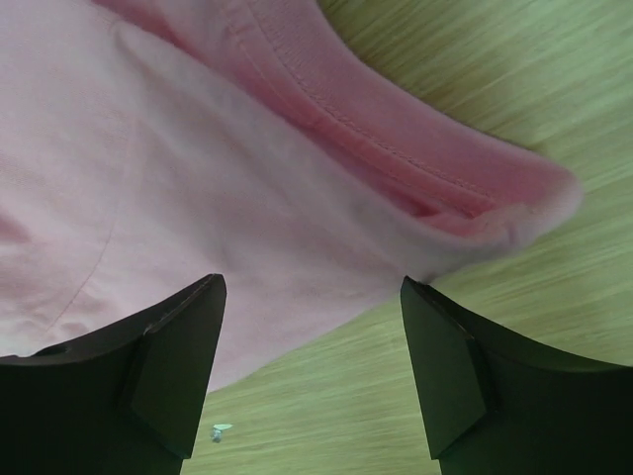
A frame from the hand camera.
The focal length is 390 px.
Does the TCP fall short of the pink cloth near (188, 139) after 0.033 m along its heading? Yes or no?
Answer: no
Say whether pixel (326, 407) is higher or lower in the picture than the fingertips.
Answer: lower
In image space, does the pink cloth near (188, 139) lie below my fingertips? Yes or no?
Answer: no
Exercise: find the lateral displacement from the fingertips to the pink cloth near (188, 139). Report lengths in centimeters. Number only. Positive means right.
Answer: -3.9
